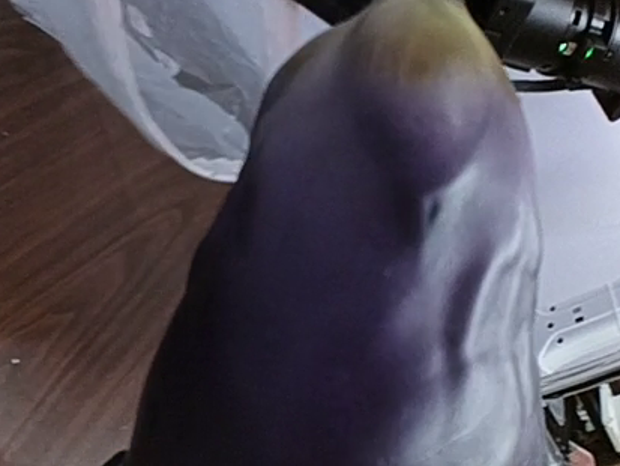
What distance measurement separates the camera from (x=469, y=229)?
59mm

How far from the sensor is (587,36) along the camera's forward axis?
173mm

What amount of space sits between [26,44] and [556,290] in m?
0.720

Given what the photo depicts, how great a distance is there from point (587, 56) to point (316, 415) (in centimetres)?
19.3

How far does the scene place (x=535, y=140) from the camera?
1.915ft

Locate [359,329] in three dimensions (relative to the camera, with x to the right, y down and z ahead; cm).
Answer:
(0.6, 1.1, 5.7)

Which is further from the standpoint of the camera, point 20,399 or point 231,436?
point 20,399

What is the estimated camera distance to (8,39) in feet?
1.120

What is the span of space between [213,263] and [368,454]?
3.2cm

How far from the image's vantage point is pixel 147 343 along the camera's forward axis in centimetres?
34.2

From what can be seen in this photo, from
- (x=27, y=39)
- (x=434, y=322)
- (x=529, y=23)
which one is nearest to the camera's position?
(x=434, y=322)

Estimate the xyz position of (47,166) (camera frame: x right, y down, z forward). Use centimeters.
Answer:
(-19.3, -4.8, 33.5)

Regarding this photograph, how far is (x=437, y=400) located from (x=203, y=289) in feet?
0.111

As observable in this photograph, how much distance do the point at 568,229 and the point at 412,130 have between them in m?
0.660

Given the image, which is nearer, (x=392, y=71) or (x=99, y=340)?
(x=392, y=71)

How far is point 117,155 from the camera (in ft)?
1.281

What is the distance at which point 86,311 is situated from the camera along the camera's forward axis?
0.314 meters

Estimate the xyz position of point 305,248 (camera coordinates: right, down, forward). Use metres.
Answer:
(-0.001, 0.002, 0.061)

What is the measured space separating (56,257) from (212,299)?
295 millimetres

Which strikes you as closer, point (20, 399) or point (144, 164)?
point (20, 399)

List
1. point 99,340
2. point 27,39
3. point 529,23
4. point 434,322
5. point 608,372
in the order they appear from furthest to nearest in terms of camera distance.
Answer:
1. point 608,372
2. point 27,39
3. point 99,340
4. point 529,23
5. point 434,322

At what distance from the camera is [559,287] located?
673 mm

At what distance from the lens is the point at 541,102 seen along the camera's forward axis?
56.0 centimetres
